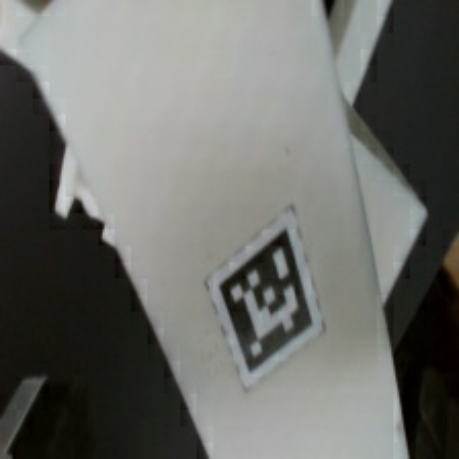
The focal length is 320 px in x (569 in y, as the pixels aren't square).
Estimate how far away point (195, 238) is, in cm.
7.8
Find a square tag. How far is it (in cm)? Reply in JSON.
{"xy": [263, 298], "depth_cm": 8.5}
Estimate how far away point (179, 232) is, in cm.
7.7
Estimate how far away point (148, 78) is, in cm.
6.8
